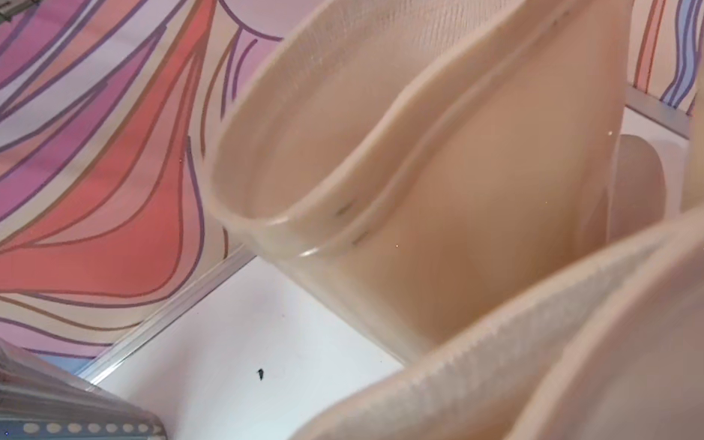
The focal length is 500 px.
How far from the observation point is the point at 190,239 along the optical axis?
0.540 m

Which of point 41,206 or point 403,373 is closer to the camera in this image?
point 403,373

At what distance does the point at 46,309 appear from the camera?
1.668ft

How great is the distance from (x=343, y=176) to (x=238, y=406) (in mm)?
320

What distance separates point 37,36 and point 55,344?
0.270 m

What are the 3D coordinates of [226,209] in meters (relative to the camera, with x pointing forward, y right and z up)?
(0.138, -0.031, 0.003)

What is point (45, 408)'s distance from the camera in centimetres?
33.3

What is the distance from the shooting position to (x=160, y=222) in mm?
517

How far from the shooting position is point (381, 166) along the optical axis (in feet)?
0.422

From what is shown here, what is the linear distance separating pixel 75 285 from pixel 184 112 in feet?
0.593

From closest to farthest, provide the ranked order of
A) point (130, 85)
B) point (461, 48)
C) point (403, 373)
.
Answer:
1. point (403, 373)
2. point (461, 48)
3. point (130, 85)

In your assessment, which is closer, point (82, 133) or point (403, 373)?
point (403, 373)

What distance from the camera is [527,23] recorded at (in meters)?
0.129

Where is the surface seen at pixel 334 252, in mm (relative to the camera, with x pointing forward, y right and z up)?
(137, -3, -8)

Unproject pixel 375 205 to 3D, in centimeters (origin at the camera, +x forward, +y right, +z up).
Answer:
(13.4, 0.8, 0.4)

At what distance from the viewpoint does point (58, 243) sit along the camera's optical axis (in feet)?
1.586

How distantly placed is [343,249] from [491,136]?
0.174 feet

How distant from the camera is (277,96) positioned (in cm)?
16.0

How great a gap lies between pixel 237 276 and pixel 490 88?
1.232 feet

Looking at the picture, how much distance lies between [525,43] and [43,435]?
1.110 feet

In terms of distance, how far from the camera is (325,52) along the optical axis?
0.167 m

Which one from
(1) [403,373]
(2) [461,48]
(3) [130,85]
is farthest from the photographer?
(3) [130,85]
